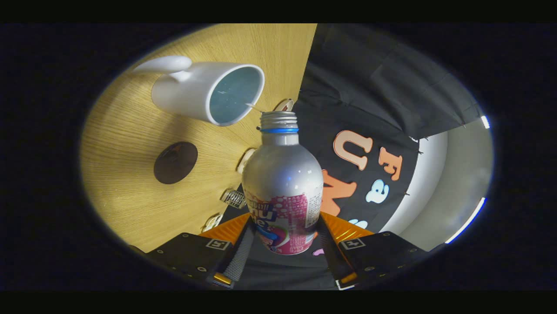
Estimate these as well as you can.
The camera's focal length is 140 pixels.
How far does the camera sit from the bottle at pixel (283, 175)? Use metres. 0.091 m
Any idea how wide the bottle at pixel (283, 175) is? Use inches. 2.4 in
